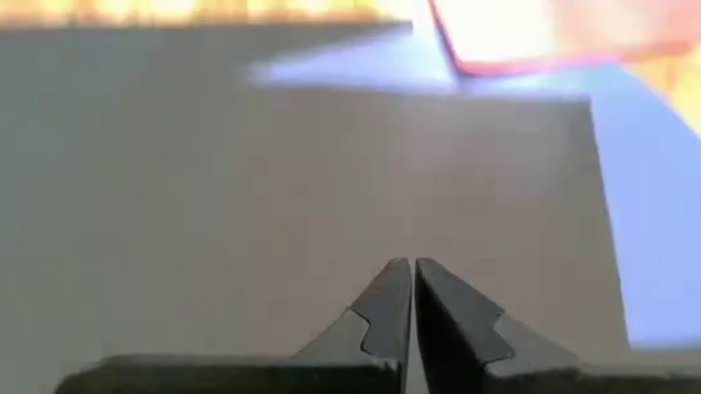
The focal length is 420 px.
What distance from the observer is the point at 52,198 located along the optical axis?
0.23 meters

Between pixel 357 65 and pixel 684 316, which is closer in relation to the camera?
pixel 684 316

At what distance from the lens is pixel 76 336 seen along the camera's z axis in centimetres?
18.5

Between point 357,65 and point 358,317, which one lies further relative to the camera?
point 357,65

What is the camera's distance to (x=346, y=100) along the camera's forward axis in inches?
9.87

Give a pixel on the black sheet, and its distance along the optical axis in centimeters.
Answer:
(280,189), 21.9 centimeters

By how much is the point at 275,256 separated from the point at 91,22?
26.6cm

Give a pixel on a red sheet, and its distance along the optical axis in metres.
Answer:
(579, 13), 0.275 metres

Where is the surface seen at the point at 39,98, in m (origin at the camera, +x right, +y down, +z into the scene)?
(-0.202, -0.064, 0.285)

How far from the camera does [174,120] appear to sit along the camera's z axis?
0.847 ft

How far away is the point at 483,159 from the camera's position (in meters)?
0.21

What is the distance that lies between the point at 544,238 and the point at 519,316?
40mm

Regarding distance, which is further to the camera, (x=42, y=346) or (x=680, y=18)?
(x=680, y=18)

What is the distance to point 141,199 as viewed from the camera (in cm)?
22.5

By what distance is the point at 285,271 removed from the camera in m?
0.19

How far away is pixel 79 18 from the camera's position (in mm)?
337

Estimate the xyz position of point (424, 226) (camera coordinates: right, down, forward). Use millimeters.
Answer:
(35, 14, 196)

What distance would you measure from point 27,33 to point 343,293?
12.95 inches

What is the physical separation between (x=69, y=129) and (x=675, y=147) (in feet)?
1.12

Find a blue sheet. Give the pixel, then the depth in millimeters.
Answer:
(684, 213), 182 millimeters
